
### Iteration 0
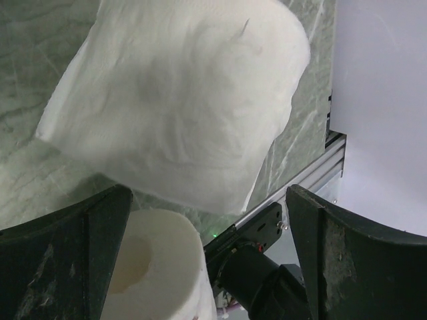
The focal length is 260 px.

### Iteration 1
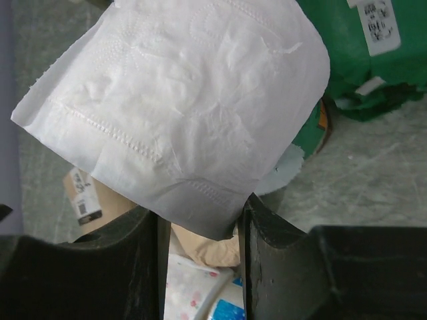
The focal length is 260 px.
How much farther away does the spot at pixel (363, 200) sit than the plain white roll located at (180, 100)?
0.202 m.
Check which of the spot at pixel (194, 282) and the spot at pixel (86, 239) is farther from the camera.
The spot at pixel (194, 282).
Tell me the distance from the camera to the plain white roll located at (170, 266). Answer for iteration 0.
0.162 m.
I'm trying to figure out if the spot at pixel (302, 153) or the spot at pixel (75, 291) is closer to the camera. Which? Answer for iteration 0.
The spot at pixel (75, 291).
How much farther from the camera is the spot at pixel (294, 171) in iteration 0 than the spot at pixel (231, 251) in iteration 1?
0.123 m.
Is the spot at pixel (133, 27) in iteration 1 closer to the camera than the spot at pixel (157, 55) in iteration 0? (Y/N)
Y.
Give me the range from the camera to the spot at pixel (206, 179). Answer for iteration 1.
0.085 m.
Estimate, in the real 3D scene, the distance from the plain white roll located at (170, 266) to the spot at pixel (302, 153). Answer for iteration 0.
0.281 m.
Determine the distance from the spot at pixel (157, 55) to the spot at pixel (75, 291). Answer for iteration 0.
0.094 m.
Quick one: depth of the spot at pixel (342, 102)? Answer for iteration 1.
0.232 m.
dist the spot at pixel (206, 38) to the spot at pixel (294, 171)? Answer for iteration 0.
0.314 m.
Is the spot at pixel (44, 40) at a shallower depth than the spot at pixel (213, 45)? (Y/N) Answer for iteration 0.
N.
